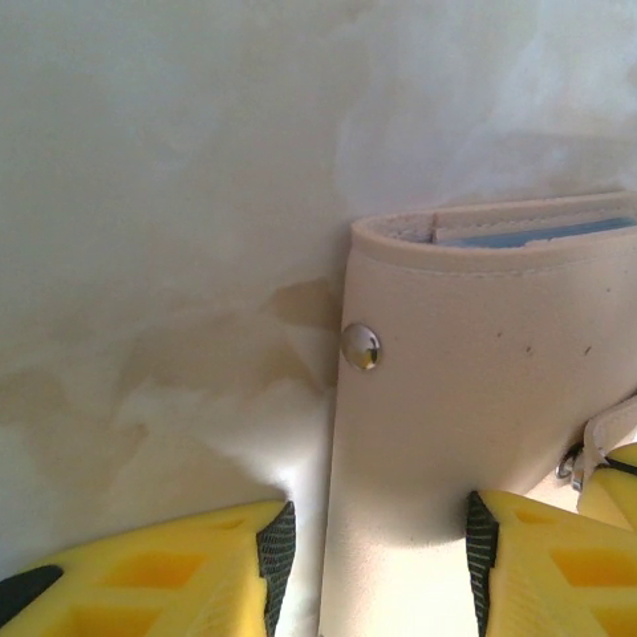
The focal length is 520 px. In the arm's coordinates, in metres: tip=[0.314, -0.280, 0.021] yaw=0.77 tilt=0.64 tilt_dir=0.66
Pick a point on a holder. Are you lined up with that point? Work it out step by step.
Holder: at (514, 345)
Going straight down, the gripper lands at: (376, 513)
Offset right in the image ≈ 0.016 m
Offset up in the image ≈ 0.036 m
Image right, in the arm's axes = (cos(yaw), sin(yaw)) = (cos(0.77), sin(0.77)) = (0.718, 0.696)
Image up, in the arm's axes = (-sin(yaw), cos(yaw)) = (-0.696, 0.718)
Move = offset right × image right + offset up × image up = 0.016 × (0.718, 0.696) + 0.036 × (-0.696, 0.718) = (-0.014, 0.037) m
Target = tip + move = (0.314, -0.280) + (-0.014, 0.037) = (0.300, -0.243) m
Length of the move = √((-0.014)² + 0.037²) = 0.040 m
Lined up (within 0.02 m)? 0.040 ≥ 0.02, so no
